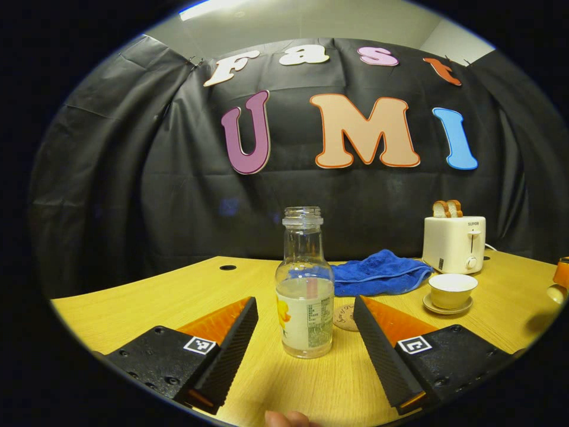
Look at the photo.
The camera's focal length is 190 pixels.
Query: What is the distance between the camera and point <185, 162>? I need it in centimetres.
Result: I'd say 68.4 centimetres.
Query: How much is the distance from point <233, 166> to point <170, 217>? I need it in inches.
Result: About 14.3 inches apart.
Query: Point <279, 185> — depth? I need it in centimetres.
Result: Approximately 59.1 centimetres.
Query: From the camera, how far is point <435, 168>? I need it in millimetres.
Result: Maybe 465 millimetres.
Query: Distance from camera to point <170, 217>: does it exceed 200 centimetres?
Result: No
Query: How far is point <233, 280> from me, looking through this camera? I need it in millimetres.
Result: It's about 460 millimetres away.
